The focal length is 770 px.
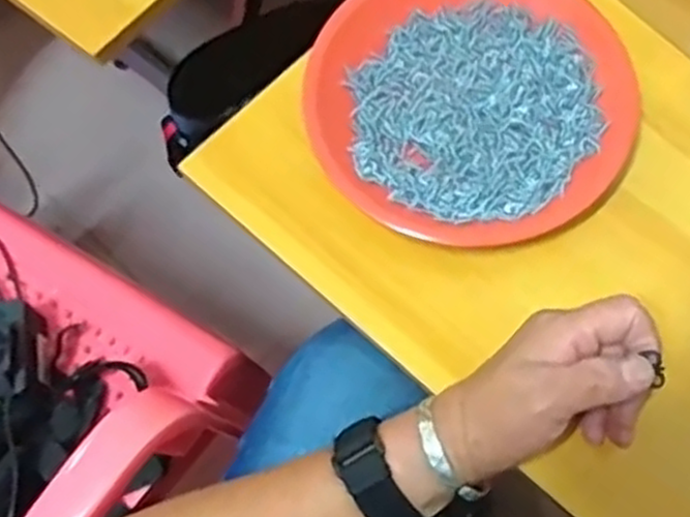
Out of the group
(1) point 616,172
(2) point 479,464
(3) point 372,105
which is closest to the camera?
(2) point 479,464

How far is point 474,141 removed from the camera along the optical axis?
46.5 cm

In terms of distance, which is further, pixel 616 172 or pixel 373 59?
pixel 373 59

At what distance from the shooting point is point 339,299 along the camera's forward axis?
1.624 ft

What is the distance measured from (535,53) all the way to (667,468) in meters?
0.327

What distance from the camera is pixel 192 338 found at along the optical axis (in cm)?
64.7

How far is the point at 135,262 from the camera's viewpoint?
1.072 meters

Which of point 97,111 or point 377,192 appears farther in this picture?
point 97,111

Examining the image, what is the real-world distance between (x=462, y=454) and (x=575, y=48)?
0.269 meters

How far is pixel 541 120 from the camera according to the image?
1.523 ft

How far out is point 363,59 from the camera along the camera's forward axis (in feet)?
1.619

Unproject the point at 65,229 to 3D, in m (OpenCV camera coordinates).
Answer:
(-0.358, -0.038, 1.078)

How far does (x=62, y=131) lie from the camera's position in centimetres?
111.4

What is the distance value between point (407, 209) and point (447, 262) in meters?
0.045

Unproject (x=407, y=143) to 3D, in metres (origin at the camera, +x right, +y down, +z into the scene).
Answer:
(0.039, -0.070, 0.471)

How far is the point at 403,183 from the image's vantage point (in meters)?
0.458

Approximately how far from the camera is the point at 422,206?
449 mm

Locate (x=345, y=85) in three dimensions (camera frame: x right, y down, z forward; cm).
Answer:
(0.2, -10.7, 48.4)

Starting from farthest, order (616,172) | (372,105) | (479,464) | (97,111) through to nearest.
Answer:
(97,111) → (372,105) → (616,172) → (479,464)

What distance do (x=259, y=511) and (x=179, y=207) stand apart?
2.460 feet

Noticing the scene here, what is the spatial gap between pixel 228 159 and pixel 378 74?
0.107 meters

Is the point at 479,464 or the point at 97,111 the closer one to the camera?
the point at 479,464

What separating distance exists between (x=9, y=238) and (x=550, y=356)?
547 mm
